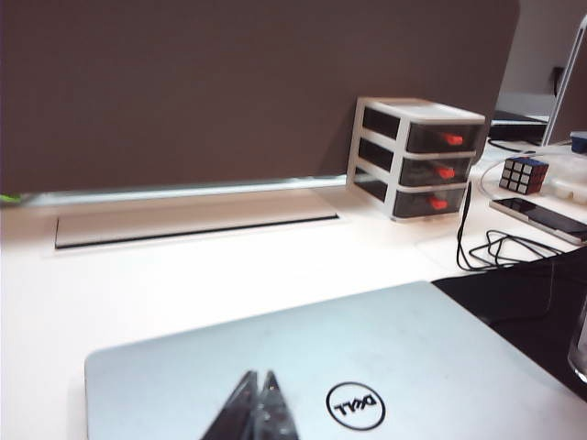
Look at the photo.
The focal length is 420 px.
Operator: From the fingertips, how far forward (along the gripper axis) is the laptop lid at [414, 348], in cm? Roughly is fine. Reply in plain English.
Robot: The forward distance from the fingertips along the approach axis to the laptop lid at [414, 348] is 18 centimeters.
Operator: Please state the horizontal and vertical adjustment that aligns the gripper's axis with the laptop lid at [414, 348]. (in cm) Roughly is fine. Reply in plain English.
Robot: To center the laptop lid at [414, 348] on the tool axis, the gripper moves 10 centimeters to the right and 17 centimeters down.
